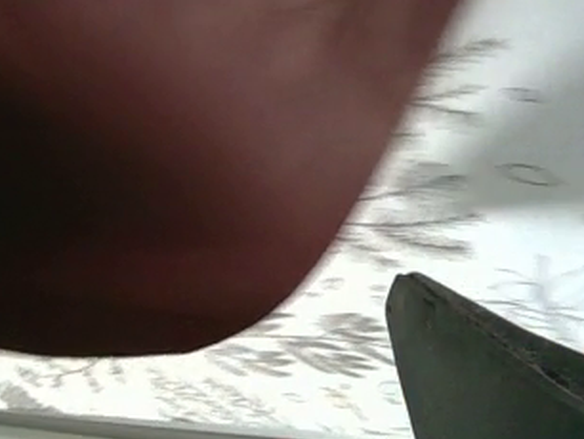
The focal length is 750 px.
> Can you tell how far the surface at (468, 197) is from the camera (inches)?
Maybe 6.2 in.
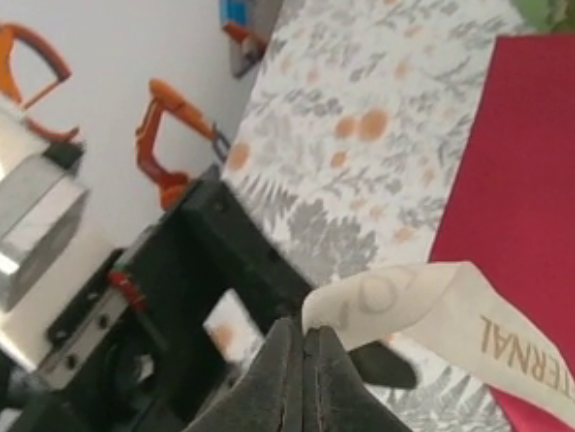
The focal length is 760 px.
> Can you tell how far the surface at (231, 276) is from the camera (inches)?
Maybe 12.9 in.
